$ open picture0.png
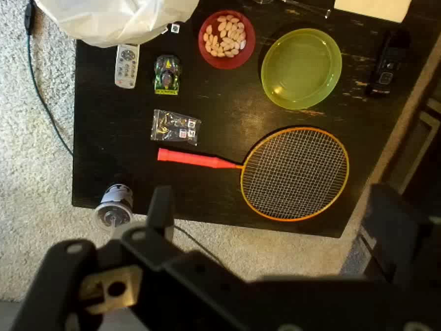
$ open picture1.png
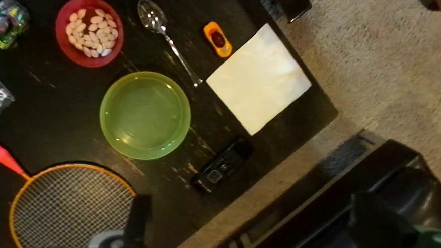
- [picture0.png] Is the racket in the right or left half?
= right
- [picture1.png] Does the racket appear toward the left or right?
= left
